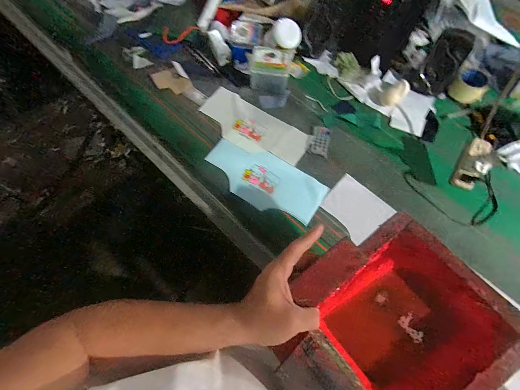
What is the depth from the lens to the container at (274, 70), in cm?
69.0
